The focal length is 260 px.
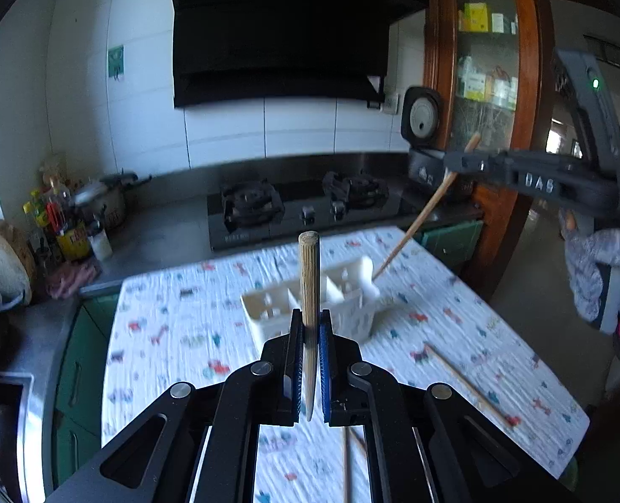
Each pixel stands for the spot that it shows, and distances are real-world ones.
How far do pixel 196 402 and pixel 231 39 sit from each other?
3.415 ft

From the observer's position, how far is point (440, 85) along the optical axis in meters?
1.03

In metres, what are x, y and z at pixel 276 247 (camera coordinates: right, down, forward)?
(-0.093, -0.012, 0.714)

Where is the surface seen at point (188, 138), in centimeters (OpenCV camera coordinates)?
(-49.3, -45.7, 90.7)

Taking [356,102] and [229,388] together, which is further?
[356,102]

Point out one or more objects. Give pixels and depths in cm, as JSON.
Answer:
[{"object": "white utensil caddy", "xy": [280, 306], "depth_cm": 36.5}, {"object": "wooden chopstick", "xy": [310, 283], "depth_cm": 9.9}, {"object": "patterned cloth", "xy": [174, 317], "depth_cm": 46.4}]

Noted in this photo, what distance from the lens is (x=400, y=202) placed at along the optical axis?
99.9 cm

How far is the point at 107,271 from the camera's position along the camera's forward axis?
1.935 ft

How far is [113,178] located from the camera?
71.1cm

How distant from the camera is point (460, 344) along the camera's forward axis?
16.23 inches

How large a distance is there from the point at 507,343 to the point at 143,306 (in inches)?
30.52

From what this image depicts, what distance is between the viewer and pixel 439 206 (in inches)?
39.09

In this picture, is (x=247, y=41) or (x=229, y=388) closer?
(x=229, y=388)

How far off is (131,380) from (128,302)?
21.3 centimetres

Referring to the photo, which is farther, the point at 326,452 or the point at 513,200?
the point at 513,200

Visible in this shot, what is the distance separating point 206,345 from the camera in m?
0.42

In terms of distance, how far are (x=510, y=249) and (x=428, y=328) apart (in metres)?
1.02

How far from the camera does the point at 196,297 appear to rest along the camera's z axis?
515 millimetres
